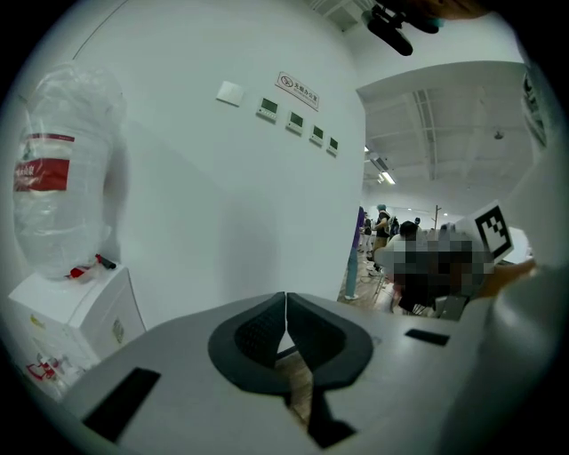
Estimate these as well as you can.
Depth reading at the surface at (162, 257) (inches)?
Approx. 13.5 inches.
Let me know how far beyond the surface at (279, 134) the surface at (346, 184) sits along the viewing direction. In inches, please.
Approx. 11.7 inches.
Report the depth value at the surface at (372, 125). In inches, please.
Approx. 101.8 inches.
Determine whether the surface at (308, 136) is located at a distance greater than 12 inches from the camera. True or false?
True.
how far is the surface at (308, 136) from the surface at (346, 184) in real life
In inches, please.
Approx. 15.2 inches.
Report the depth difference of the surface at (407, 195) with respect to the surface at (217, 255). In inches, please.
Approx. 164.8 inches.
